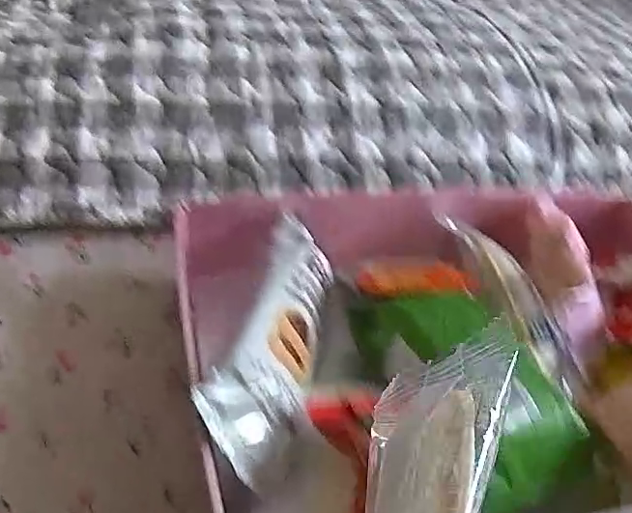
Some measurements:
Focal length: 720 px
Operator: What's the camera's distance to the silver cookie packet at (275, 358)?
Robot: 25.6 cm
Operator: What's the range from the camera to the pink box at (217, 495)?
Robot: 21.1 cm
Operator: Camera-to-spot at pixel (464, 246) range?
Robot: 34.7 cm
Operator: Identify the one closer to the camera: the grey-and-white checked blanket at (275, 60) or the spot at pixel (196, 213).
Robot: the spot at pixel (196, 213)
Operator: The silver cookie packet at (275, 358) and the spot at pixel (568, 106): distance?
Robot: 28.9 cm
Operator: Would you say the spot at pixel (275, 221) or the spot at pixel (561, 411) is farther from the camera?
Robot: the spot at pixel (275, 221)
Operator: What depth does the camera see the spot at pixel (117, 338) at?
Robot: 32.8 cm
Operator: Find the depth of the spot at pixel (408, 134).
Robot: 40.3 cm
